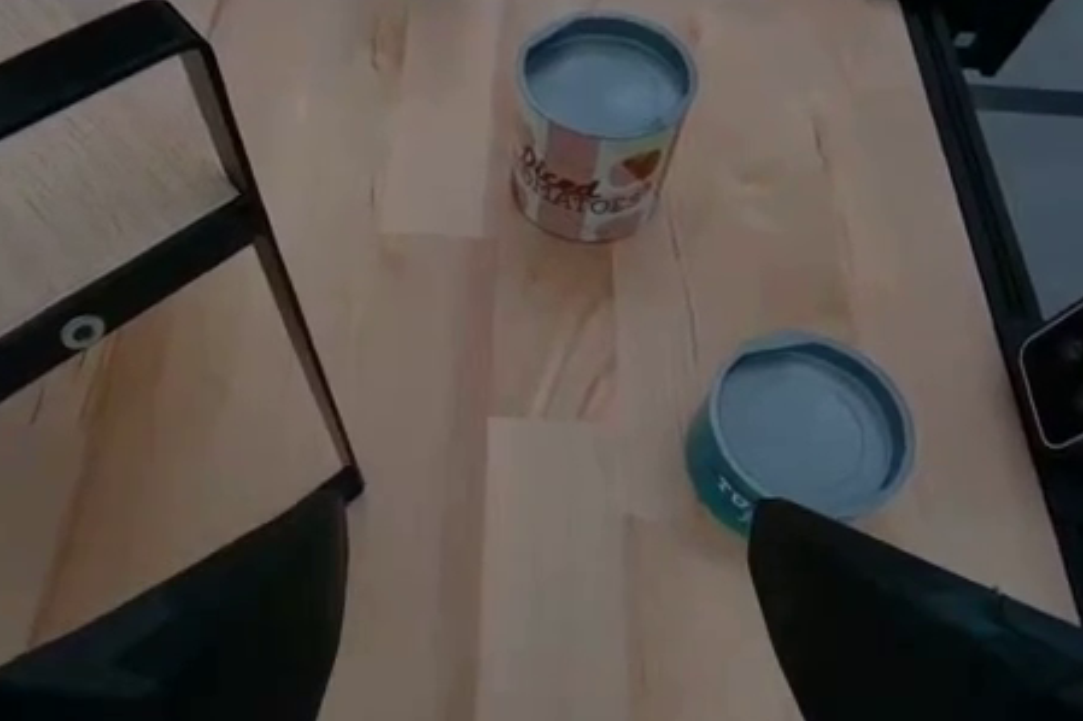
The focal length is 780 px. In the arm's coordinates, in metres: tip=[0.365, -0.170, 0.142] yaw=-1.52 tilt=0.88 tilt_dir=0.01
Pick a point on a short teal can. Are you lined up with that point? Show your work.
Short teal can: at (804, 420)
Going straight down, the gripper lands at: (506, 711)
Error right in the image: about 0.093 m
Error up in the image: about 0.083 m
Image right, in the arm's axes = (cos(yaw), sin(yaw)) = (cos(-1.52), sin(-1.52)) = (0.051, -0.999)
Image up, in the arm's axes = (-sin(yaw), cos(yaw)) = (0.999, 0.051)
Move = error right * image right + error up * image up = 0.093 * (0.051, -0.999) + 0.083 * (0.999, 0.051) = (0.088, -0.089) m
Goal = tip + move = (0.365, -0.170) + (0.088, -0.089) = (0.453, -0.259) m
Length of the move = sqrt(0.088^2 + (-0.089)^2) = 0.125 m
Lined up (within 0.02 m)? 0.125 >= 0.02, so no
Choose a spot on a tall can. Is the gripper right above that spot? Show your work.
Tall can: at (604, 68)
Going straight down, the gripper lands at: (506, 711)
Error right in the image: about 0.033 m
Error up in the image: about 0.211 m
Image right, in the arm's axes = (cos(yaw), sin(yaw)) = (cos(-1.52), sin(-1.52)) = (0.051, -0.999)
Image up, in the arm's axes = (-sin(yaw), cos(yaw)) = (0.999, 0.051)
Move = error right * image right + error up * image up = 0.033 * (0.051, -0.999) + 0.211 * (0.999, 0.051) = (0.212, -0.022) m
Goal = tip + move = (0.365, -0.170) + (0.212, -0.022) = (0.577, -0.192) m
Length of the move = sqrt(0.212^2 + (-0.022)^2) = 0.213 m
Lined up (within 0.02 m)? 0.213 >= 0.02, so no
